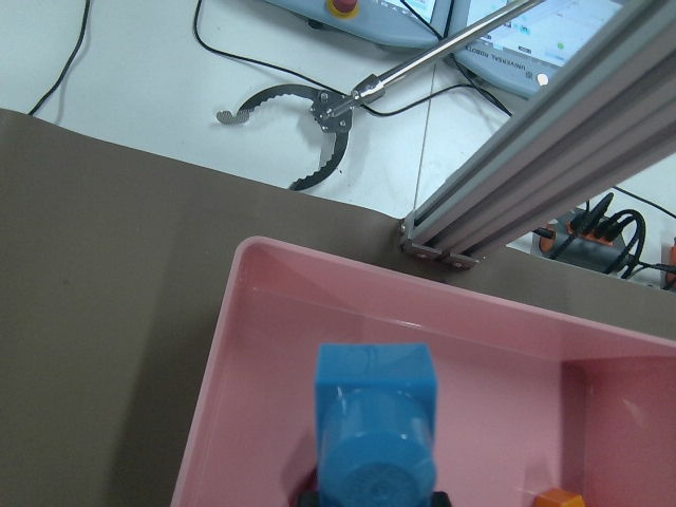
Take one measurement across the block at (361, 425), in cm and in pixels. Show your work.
True size ~ 4.0 cm
Edges: (316, 425), (434, 425)
Size in the image = 434 - 316 = 118 px
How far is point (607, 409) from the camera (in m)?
0.398
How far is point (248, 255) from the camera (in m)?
0.301
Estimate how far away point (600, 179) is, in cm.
25.9
